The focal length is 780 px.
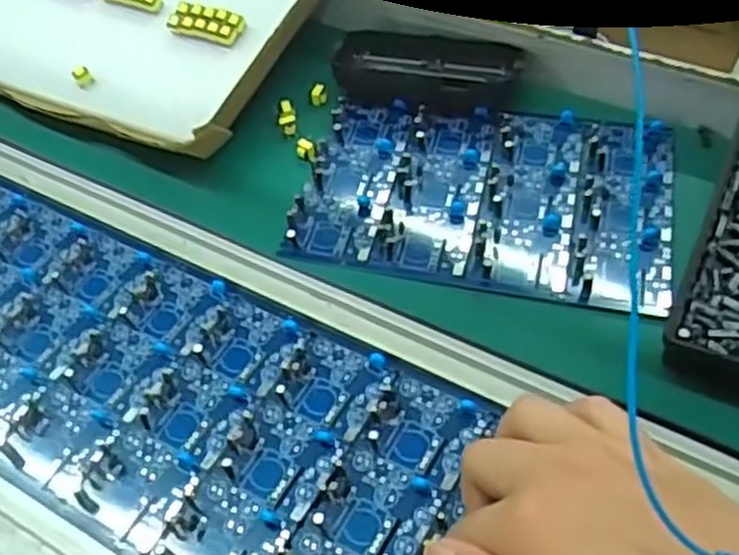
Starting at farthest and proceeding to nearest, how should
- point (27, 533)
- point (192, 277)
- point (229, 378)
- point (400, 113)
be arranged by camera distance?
point (400, 113)
point (192, 277)
point (229, 378)
point (27, 533)

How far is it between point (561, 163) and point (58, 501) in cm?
30.5

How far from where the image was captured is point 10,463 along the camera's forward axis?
36.3cm

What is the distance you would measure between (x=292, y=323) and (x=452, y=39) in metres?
0.211

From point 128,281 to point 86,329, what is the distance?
0.035 meters

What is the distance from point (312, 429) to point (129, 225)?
170mm

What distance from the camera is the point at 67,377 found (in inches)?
15.23

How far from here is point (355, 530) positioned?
1.074 ft

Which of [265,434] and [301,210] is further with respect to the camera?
[301,210]

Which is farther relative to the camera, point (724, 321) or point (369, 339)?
point (369, 339)

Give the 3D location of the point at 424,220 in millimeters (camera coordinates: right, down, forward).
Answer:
(29, -30, 413)

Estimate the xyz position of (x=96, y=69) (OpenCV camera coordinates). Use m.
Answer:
(-0.168, -0.129, 0.484)

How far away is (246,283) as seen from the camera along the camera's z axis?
414 millimetres

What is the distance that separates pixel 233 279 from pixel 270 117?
4.40 inches

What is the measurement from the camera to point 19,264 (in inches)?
17.12

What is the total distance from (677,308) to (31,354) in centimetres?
31.1

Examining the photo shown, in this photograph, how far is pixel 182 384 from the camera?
38.0 centimetres

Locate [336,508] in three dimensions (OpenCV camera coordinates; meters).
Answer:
(-0.014, 0.098, 0.334)

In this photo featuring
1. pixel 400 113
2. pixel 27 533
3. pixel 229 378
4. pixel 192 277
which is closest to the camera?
pixel 27 533

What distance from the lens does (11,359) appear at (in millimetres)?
396

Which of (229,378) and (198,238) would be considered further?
(198,238)

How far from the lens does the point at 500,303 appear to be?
38.5cm

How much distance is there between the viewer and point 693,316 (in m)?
0.338
